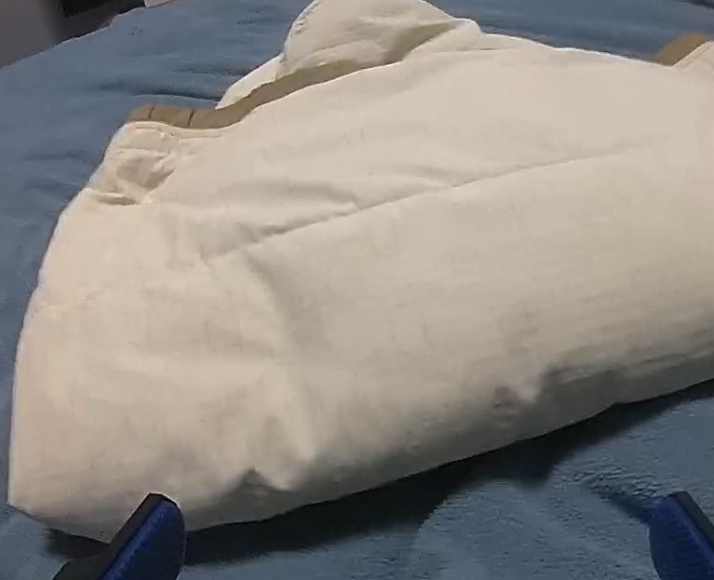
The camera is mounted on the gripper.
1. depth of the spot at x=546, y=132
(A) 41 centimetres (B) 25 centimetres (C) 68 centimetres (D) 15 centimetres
(B) 25 centimetres
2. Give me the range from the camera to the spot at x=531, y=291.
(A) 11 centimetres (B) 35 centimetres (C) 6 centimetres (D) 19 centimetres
(D) 19 centimetres
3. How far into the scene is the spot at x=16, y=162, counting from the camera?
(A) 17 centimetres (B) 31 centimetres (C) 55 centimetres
(C) 55 centimetres
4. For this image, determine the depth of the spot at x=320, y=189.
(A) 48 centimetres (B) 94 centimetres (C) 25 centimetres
(C) 25 centimetres
